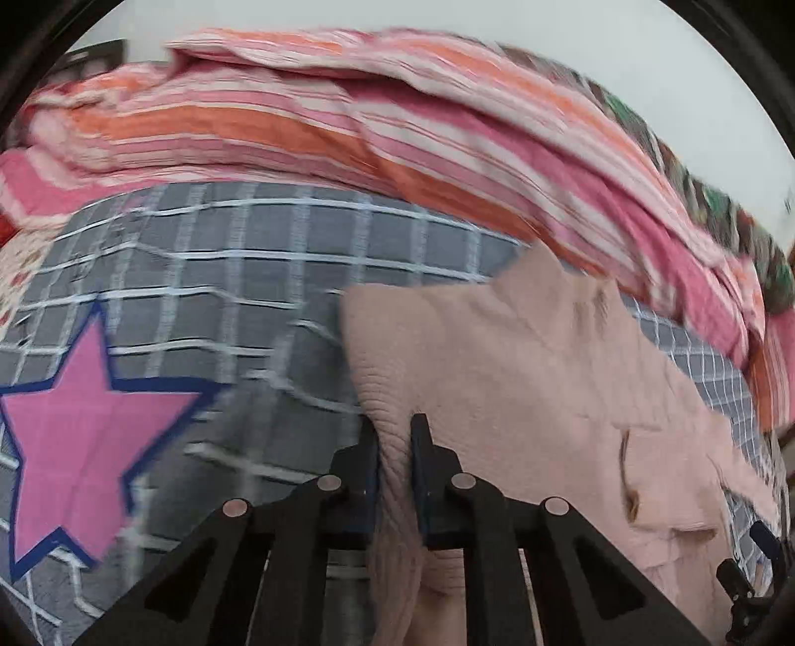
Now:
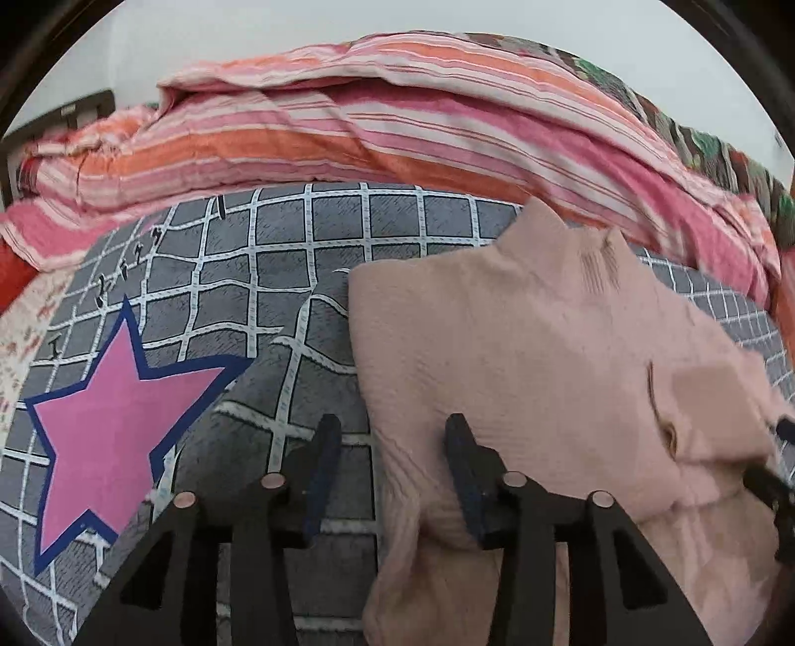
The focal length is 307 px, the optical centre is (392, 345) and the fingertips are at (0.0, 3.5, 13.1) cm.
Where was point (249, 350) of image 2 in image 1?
[225, 374]
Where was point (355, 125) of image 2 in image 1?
[365, 126]
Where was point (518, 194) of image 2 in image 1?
[521, 227]
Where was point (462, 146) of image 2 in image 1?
[474, 169]
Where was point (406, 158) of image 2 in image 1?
[412, 171]
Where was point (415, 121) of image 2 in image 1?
[430, 132]
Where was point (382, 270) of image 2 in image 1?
[376, 295]
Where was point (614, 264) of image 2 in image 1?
[604, 317]
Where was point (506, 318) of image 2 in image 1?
[493, 364]
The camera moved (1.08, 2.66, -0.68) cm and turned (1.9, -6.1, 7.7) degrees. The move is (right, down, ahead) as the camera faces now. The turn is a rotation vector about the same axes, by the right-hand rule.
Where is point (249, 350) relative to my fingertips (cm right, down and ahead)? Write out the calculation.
In image 1: (225, 374)
Lens distortion: too large to triangulate
Depth ≈ 15.1 cm
Right of the camera ≈ -7.6 cm
Down from the camera ≈ 0.2 cm
Offset = (right, down, depth) − fingertips = (-7.6, 0.2, 15.1) − (0.0, 3.5, 13.1) = (-7.6, -3.3, 2.0) cm
Between the fingers? no
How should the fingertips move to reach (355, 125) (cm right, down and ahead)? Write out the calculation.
In image 1: (365, 126)
Lens distortion: too large to triangulate
Depth ≈ 22.9 cm
Right of the camera ≈ -3.5 cm
Down from the camera ≈ -20.4 cm
Offset = (right, down, depth) − fingertips = (-3.5, -20.4, 22.9) − (0.0, 3.5, 13.1) = (-3.5, -23.9, 9.8) cm
Between the fingers? no
